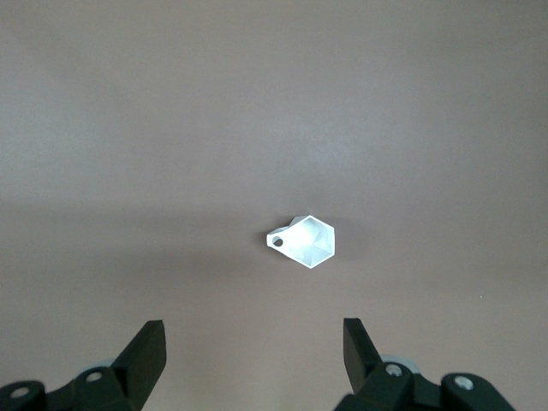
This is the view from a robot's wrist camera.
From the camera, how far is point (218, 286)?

About 64.7cm

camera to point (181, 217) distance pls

About 62.9cm

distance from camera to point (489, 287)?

About 65.0cm

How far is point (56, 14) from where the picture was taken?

About 58.0cm

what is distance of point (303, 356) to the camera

About 66.5cm

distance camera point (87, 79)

About 59.5cm

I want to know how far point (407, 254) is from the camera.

About 64.1cm

